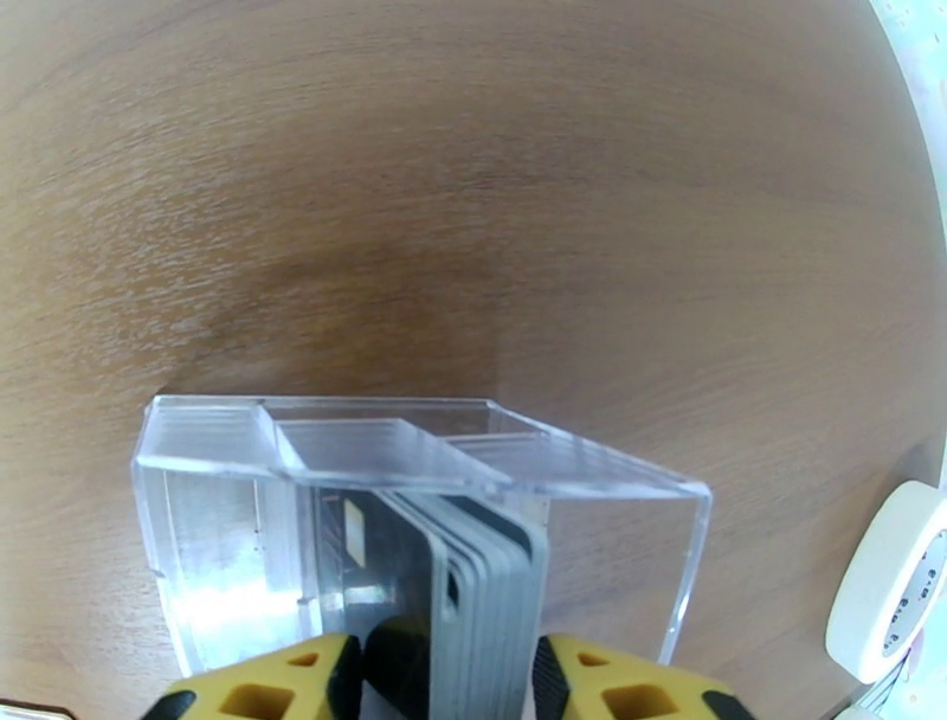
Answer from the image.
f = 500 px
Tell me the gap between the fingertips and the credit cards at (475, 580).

0.030 meters.

